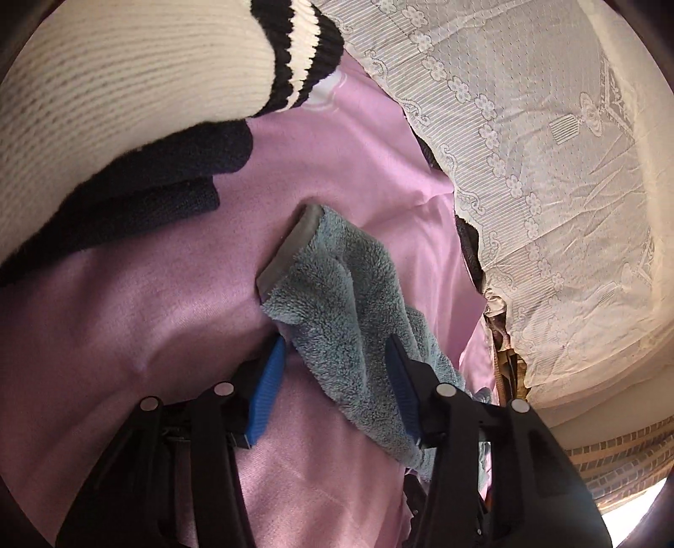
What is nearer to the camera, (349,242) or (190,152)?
(190,152)

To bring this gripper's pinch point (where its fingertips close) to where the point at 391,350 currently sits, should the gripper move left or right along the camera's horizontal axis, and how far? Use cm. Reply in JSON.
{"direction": "right", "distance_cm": 2.3}

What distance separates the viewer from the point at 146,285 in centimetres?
6.8

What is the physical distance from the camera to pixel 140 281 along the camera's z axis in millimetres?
67

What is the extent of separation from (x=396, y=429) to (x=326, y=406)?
0.154 feet

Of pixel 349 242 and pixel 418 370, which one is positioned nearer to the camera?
pixel 418 370

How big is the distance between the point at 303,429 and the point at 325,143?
0.626ft

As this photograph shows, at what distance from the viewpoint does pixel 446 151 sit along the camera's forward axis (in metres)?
0.433

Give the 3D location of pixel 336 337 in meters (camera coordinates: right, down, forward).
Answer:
(0.001, 0.025, 0.106)

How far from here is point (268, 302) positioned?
10.2 cm

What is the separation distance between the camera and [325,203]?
161mm

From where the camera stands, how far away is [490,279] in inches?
22.27

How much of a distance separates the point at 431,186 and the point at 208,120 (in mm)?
350

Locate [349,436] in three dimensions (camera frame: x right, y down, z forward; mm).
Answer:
(8, 85, 119)

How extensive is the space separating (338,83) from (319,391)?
0.912 feet

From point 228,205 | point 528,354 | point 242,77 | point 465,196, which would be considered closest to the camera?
point 242,77

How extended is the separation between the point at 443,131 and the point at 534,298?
1.540 ft

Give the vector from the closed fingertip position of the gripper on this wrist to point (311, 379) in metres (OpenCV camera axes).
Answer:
(-0.010, 0.013, -0.016)

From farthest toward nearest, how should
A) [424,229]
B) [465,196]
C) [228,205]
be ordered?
[465,196], [424,229], [228,205]

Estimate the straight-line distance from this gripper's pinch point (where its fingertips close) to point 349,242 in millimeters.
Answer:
54

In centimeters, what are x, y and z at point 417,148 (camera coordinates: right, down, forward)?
(12.7, -19.7, 34.8)

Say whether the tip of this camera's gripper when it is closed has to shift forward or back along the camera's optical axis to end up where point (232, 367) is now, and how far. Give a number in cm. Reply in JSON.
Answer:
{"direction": "back", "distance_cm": 4.1}

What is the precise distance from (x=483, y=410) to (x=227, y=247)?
0.109 metres

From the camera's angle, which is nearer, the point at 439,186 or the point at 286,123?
the point at 286,123

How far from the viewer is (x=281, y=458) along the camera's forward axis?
0.283ft

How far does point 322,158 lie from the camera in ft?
0.567

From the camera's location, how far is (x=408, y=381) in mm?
78
